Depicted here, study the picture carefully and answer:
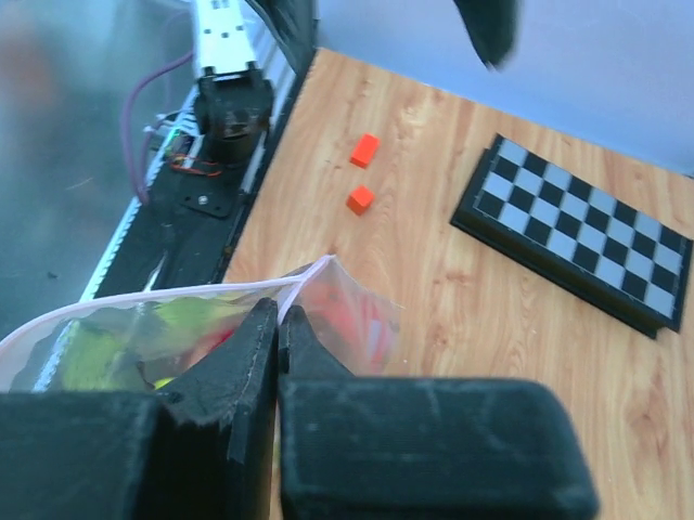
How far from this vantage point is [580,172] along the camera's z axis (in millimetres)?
767

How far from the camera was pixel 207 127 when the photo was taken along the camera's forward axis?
1.673ft

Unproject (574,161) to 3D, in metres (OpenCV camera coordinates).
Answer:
(0.357, -0.156, 0.773)

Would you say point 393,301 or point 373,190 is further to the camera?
point 373,190

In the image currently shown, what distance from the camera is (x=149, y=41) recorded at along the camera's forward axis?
0.67 m

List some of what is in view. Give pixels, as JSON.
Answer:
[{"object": "zipper", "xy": [146, 298]}]

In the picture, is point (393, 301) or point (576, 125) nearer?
point (393, 301)

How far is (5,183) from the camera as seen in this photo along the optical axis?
524 mm

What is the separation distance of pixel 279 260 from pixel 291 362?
0.49m

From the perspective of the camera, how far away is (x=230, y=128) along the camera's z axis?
1.643 ft

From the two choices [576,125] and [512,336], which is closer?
[512,336]

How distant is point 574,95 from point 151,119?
663mm

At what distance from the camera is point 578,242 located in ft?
2.15

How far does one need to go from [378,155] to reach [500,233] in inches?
7.88

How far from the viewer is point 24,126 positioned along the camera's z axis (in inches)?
22.11

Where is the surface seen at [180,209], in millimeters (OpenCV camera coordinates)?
(-210, -63, 566)

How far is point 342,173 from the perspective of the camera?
0.65 metres

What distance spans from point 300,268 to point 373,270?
0.10 metres
